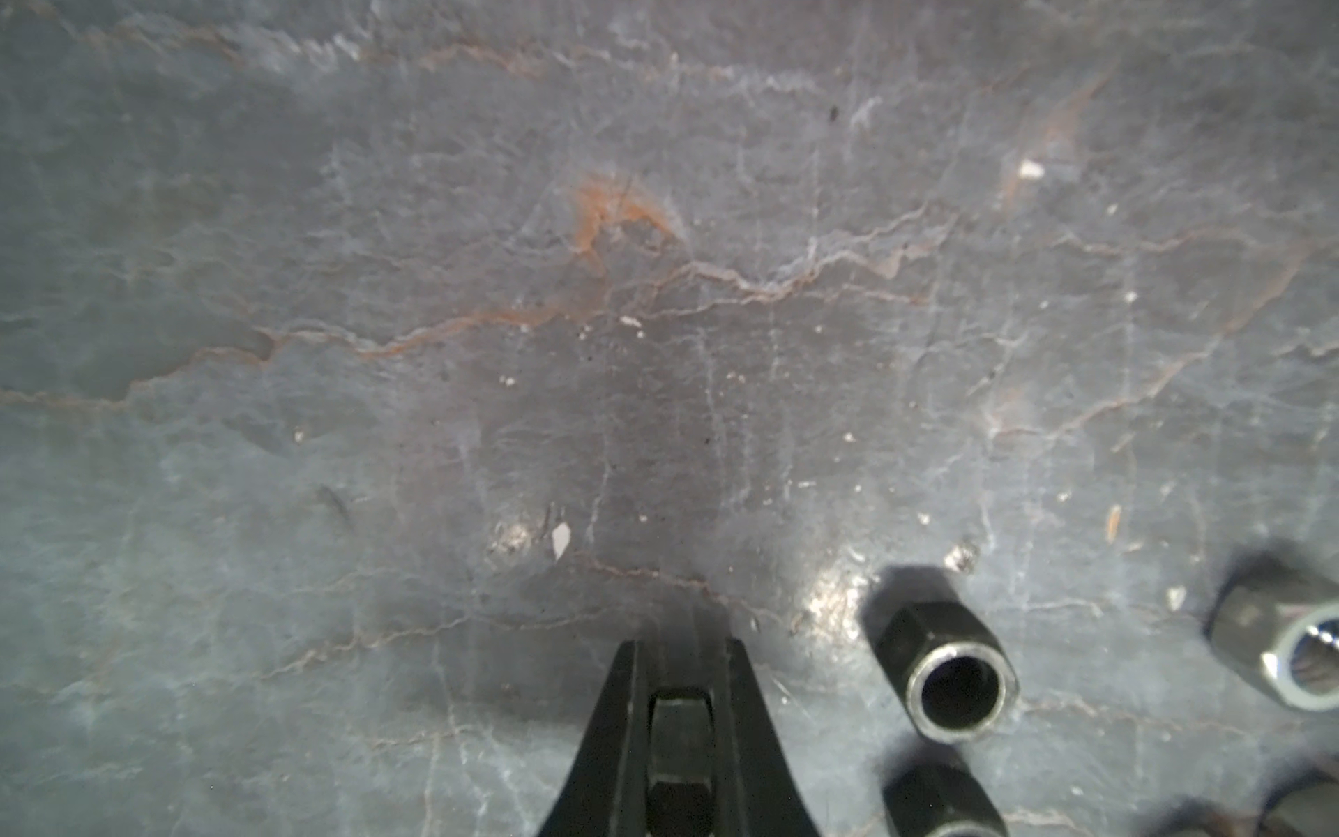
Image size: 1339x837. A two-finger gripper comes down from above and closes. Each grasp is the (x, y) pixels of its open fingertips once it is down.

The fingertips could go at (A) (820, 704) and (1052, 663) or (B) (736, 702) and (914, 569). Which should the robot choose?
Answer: A

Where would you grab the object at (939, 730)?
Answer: [[846, 719], [1028, 587]]

